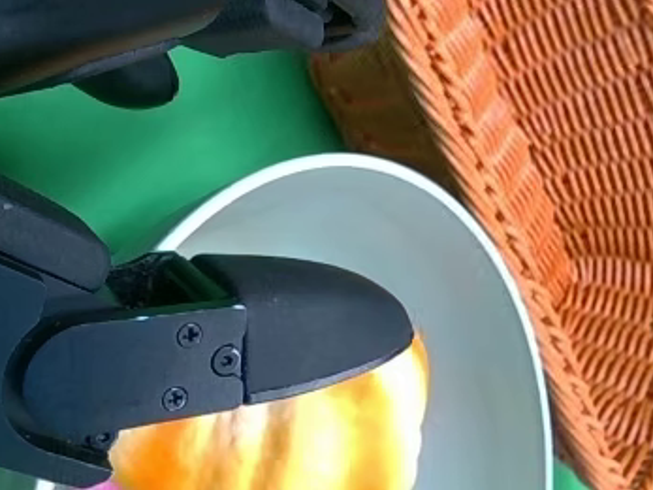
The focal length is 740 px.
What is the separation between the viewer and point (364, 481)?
0.622 feet

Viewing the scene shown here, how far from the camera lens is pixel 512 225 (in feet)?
0.927

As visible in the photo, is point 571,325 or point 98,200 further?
point 571,325

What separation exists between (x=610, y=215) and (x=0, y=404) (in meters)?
0.415

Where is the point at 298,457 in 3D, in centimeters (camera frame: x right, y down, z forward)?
(-0.7, 5.2, 18.4)

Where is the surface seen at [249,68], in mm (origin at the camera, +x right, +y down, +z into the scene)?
(-32, -74, 306)

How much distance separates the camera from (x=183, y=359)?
102 millimetres

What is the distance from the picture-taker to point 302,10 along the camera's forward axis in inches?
5.79

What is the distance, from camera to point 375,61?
0.923ft

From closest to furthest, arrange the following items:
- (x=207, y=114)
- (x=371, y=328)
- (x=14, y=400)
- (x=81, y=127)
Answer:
(x=14, y=400) → (x=371, y=328) → (x=81, y=127) → (x=207, y=114)

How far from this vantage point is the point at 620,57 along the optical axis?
0.401 meters

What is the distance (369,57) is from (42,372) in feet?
0.703

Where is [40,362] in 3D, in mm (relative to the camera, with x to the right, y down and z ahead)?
(-38, 16, 95)

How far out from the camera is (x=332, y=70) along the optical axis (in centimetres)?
31.3

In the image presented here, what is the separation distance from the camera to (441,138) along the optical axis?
26.3 cm

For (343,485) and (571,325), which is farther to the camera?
(571,325)

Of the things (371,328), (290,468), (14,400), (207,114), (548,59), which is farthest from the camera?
(548,59)

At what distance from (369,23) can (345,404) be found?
0.094 meters

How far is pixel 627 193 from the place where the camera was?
44.0cm

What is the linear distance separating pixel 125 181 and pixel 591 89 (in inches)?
10.68

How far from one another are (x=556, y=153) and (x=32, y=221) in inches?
15.12

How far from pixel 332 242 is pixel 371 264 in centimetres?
1.7
